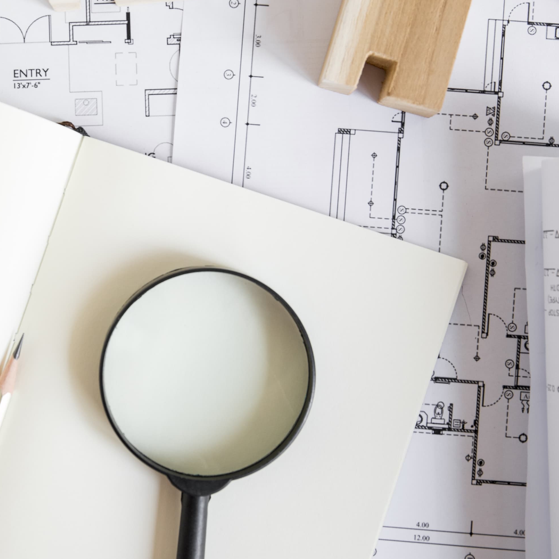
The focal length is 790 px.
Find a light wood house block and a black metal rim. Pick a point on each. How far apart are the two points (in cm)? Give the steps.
Light wood house block: pixel (402, 21), depth ~ 29.8 cm
Black metal rim: pixel (258, 462), depth ~ 27.2 cm
Offset in the image plane ~ 16.7 cm
Depth offset = 29.8 - 27.2 = 2.6 cm
Total distance = sqrt(offset in the image plane**2 + depth offset**2) = sqrt(16.7**2 + 2.6**2) = 16.9 cm
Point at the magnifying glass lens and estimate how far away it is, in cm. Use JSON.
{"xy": [206, 374], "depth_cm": 28.1}
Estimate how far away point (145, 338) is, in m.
0.28
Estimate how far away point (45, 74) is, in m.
0.32
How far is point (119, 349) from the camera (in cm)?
28.4
